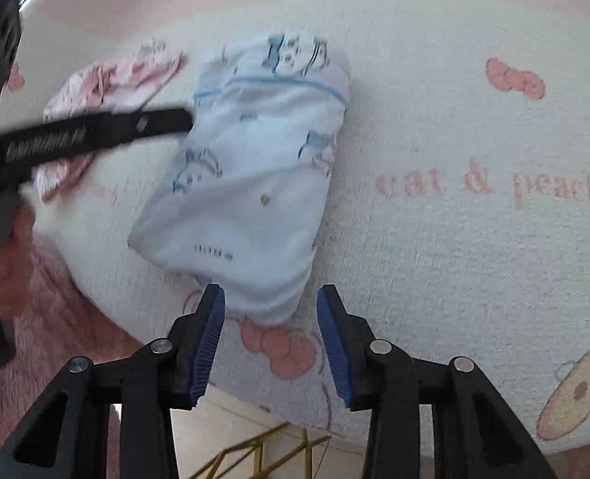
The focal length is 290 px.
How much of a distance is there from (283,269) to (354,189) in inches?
2.70

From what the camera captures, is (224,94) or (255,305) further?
(224,94)

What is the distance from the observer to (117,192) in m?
0.240

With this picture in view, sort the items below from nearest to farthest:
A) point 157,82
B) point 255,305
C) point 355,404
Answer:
point 355,404, point 255,305, point 157,82

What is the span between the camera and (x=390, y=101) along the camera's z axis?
17.5cm

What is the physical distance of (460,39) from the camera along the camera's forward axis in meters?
0.168

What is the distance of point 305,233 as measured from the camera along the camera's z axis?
0.446 ft

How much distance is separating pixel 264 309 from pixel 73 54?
541 mm

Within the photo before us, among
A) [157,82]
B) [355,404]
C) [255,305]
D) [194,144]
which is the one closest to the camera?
[355,404]

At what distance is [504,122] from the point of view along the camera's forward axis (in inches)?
5.64

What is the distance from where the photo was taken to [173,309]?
18.5cm

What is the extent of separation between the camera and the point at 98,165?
26.5 cm

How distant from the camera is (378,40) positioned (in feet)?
0.631

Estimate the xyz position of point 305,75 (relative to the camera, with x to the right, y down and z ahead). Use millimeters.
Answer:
(8, -90, 141)

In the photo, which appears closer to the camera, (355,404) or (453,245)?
(355,404)

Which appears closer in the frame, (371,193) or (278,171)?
(278,171)

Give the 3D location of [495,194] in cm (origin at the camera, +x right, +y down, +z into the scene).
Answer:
(11.8, -2.3, 13.7)

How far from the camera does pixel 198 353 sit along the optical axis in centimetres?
7.9

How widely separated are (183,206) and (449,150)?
161mm

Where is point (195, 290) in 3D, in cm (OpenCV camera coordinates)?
(-6.6, 3.5, 18.3)

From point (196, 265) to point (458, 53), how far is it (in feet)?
0.802

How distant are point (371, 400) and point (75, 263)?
0.300 metres

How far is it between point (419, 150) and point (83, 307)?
32.0 cm
